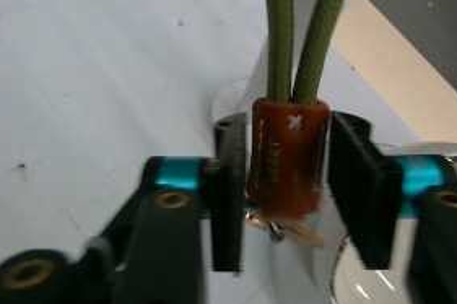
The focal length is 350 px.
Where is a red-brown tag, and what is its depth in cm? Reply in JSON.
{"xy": [288, 124], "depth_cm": 9.2}
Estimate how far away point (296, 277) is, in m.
0.233
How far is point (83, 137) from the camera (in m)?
0.245
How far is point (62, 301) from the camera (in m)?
0.050
